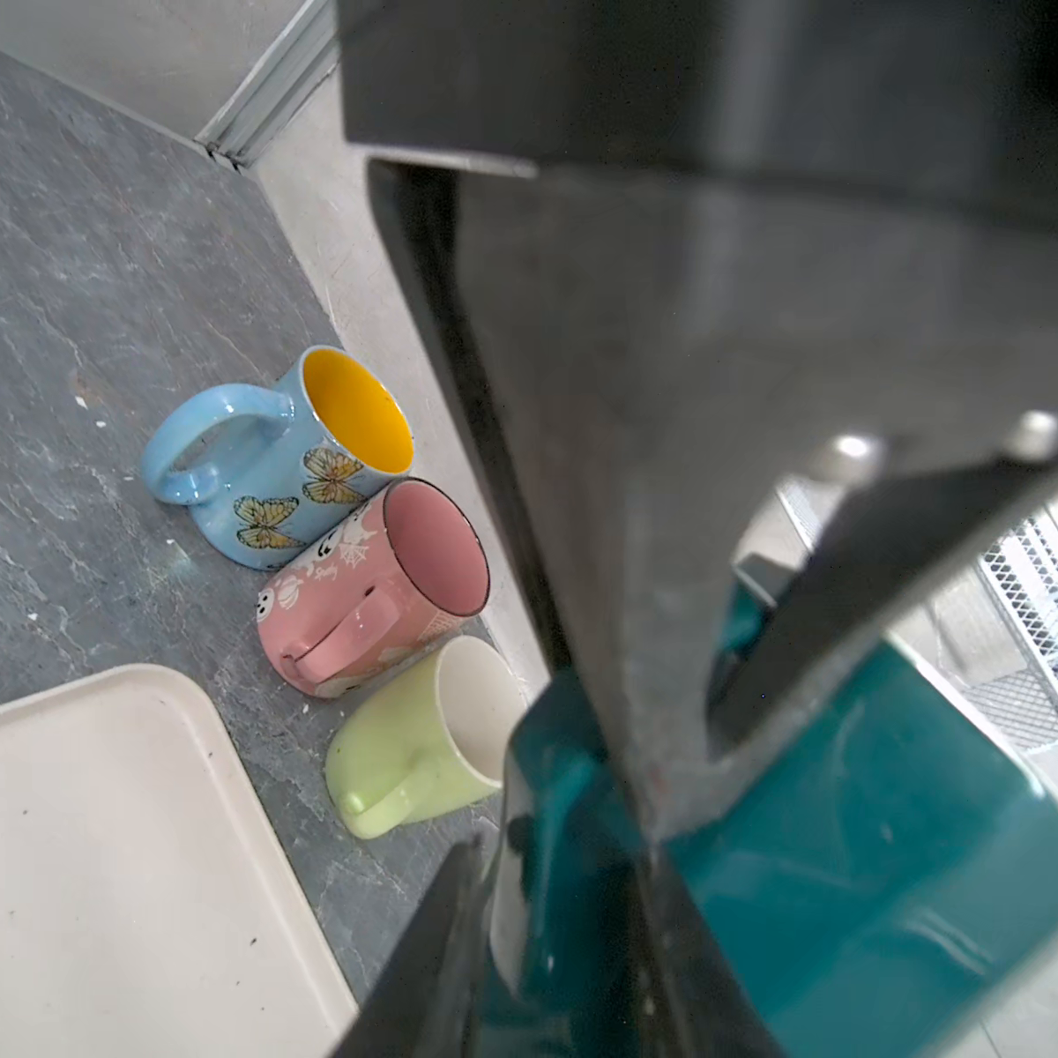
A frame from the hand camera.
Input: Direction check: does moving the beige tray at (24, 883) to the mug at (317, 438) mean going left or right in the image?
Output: Right.
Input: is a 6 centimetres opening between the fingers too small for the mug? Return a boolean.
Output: True
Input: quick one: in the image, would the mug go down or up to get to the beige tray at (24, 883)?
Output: Down.
